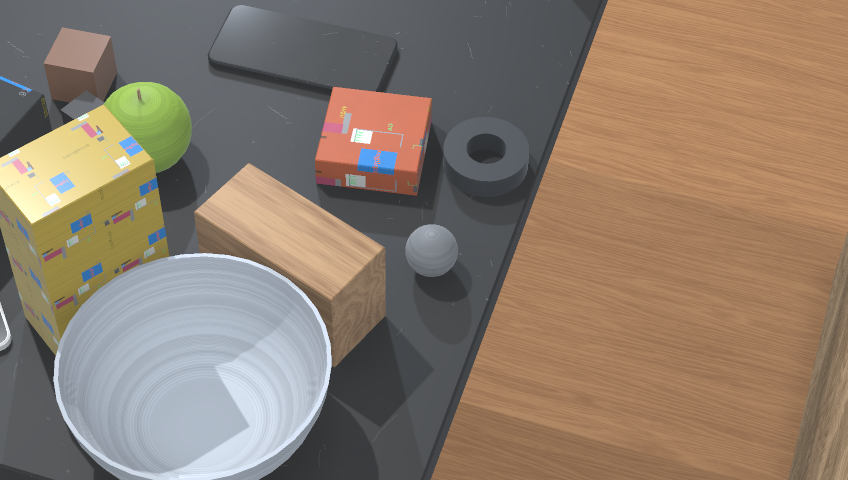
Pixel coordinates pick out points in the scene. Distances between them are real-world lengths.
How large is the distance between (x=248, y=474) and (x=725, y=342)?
48.39 inches

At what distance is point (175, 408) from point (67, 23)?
1.352 feet

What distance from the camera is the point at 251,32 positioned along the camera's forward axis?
1.505 metres

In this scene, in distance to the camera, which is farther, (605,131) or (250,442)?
(605,131)

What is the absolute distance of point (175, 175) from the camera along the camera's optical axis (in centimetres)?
141.7

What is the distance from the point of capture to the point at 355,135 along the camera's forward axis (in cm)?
140.6

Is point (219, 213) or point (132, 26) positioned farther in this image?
point (132, 26)

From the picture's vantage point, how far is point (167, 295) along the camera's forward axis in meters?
1.283

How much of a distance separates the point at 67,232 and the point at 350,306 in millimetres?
209

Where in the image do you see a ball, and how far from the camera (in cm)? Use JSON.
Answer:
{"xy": [431, 250], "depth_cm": 132.7}

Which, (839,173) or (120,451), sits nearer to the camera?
(120,451)

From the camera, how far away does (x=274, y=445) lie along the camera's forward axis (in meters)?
1.245

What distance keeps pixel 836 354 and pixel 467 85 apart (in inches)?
22.50

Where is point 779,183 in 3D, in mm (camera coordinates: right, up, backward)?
(490, 78, -2455)

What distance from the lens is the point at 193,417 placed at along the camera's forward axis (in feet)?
4.169

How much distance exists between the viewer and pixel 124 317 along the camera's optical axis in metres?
1.272

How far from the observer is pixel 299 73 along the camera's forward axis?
58.12 inches

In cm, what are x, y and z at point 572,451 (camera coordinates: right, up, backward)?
(18.2, -25.9, -218.3)
